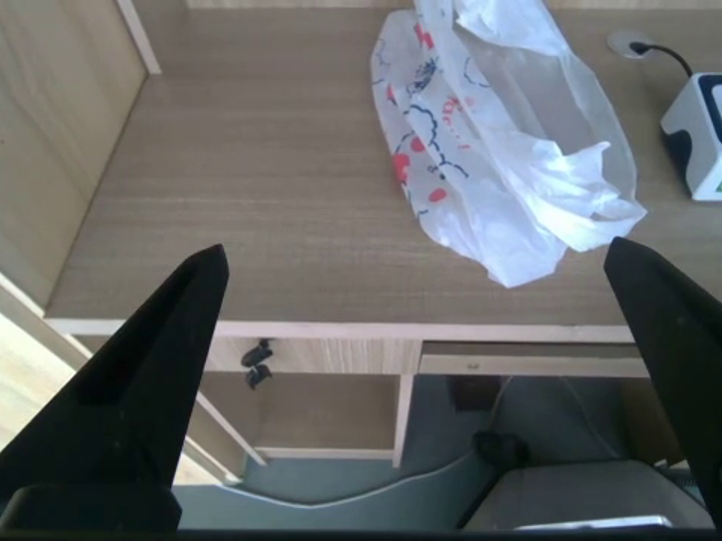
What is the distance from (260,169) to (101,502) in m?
0.448

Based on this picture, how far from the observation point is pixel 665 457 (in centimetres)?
89.3

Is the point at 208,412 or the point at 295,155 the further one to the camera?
the point at 208,412

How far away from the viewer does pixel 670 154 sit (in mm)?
499

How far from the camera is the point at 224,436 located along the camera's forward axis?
33.43 inches

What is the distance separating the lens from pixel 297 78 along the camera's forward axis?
0.574m

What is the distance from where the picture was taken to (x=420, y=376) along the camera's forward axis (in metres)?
1.089

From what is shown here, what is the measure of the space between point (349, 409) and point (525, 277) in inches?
24.62

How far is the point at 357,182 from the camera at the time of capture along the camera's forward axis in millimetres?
482

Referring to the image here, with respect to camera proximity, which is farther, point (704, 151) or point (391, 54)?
point (391, 54)

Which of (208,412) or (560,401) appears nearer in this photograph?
(208,412)

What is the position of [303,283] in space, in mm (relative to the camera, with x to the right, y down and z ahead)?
(-49, 11, 417)

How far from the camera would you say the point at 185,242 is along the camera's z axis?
0.443 m

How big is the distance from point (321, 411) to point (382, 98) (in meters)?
0.631

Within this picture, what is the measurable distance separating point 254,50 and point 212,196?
23.4cm

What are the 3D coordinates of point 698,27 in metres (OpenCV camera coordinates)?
(0.423, -0.305, 0.630)

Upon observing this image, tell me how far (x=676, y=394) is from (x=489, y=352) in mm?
392

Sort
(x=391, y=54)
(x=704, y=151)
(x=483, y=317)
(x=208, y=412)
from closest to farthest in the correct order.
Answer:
(x=483, y=317), (x=704, y=151), (x=391, y=54), (x=208, y=412)

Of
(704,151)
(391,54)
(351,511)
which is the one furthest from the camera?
(351,511)

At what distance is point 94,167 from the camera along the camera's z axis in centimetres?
47.7

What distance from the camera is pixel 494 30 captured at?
0.543 metres

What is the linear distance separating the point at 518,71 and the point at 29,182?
47.9cm

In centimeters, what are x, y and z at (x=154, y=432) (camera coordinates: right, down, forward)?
(-3.7, 2.9, 8.9)
